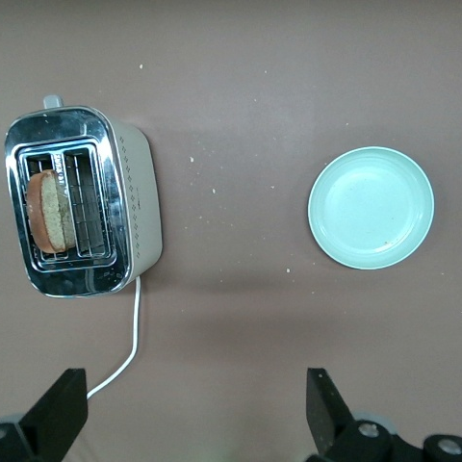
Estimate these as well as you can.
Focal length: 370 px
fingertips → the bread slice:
36 centimeters
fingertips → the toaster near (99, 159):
37 centimeters
